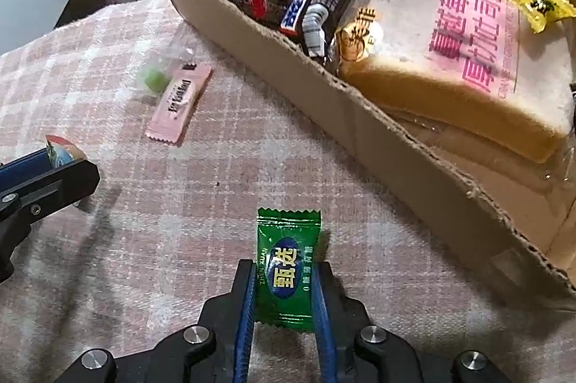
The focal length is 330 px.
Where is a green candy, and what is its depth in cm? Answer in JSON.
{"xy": [288, 236], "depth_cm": 12.7}
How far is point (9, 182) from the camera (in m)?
0.139
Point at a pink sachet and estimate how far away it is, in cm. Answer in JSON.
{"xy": [174, 109], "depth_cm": 17.0}
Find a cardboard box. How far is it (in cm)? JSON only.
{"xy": [498, 231], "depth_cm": 7.7}
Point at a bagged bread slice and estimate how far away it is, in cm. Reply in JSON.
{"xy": [429, 39], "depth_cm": 11.7}
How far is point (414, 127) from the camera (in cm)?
14.2
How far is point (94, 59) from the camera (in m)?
0.201
